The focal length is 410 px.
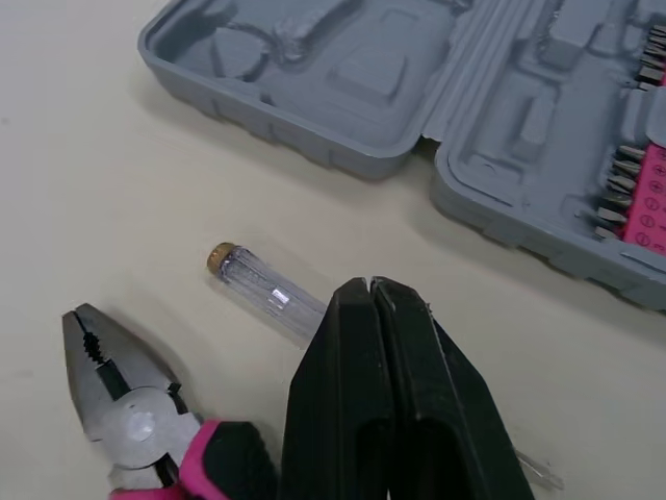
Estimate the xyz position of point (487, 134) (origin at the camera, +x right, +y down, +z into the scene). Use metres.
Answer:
(0.061, -0.046, 0.163)

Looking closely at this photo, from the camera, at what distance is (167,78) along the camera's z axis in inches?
6.55

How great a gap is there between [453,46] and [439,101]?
0.04 m

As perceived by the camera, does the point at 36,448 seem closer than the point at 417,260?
Yes

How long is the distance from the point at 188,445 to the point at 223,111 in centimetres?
12.4

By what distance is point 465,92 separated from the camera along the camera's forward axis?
0.17 meters

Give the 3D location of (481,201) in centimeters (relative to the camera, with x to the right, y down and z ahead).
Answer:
(5.2, -1.8, 14.4)

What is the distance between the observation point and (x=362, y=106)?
17.0 centimetres

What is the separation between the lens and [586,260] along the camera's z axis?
138 millimetres

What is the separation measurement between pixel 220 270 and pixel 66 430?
6.3 centimetres

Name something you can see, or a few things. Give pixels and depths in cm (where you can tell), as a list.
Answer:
- clear-handled screwdriver (266, 294)
- open tool case (312, 99): 17.2 cm
- pliers (129, 411): 11.3 cm

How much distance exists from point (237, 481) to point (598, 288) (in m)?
0.14

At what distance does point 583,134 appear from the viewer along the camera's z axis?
165 mm

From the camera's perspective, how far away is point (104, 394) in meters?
0.12

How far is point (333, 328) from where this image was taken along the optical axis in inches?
2.78

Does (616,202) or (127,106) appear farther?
(127,106)

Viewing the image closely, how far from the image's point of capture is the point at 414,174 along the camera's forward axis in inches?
6.42

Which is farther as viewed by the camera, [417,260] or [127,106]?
[127,106]
